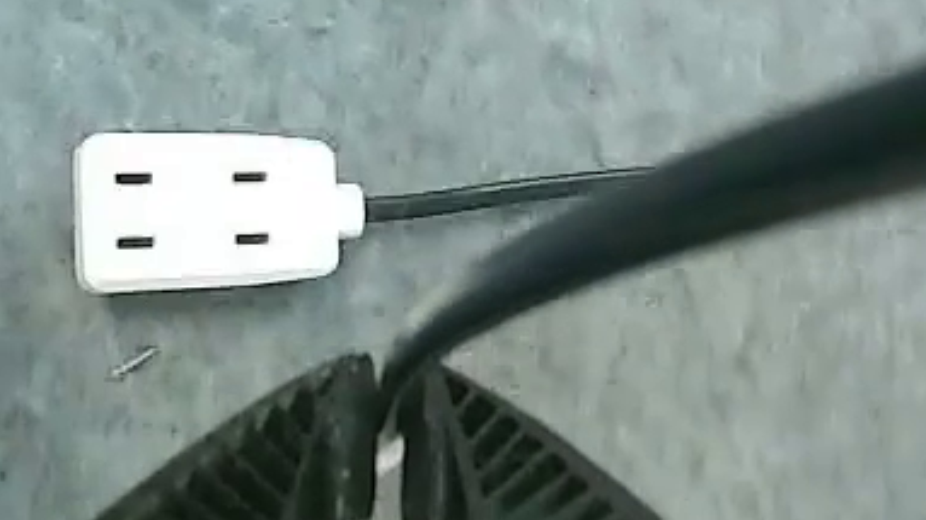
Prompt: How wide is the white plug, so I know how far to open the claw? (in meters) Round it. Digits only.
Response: 0.03

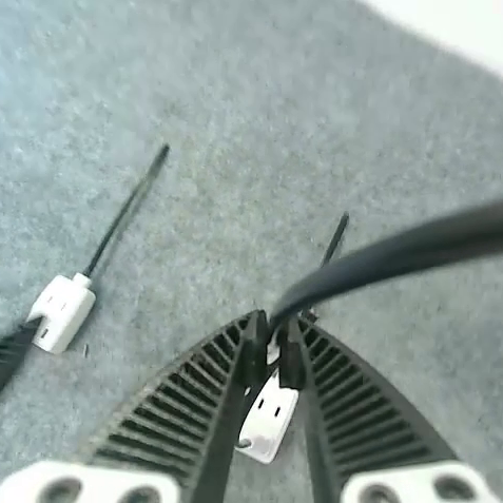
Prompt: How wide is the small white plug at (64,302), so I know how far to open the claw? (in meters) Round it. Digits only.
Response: 0.04

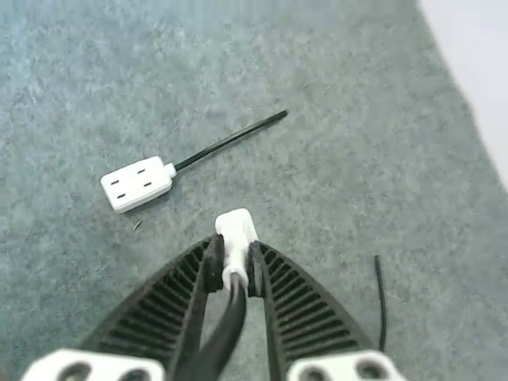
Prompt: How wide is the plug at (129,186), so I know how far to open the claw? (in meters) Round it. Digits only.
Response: 0.03

